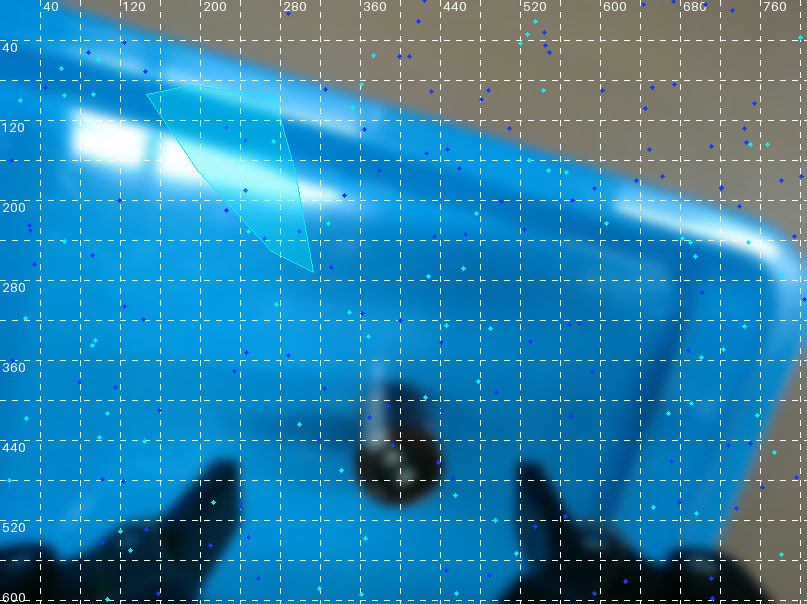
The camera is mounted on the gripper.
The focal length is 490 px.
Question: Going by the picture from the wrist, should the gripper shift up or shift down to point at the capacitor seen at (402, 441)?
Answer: up

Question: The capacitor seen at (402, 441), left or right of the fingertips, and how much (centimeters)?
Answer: right: 0.8

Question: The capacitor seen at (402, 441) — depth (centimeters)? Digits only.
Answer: 16.1

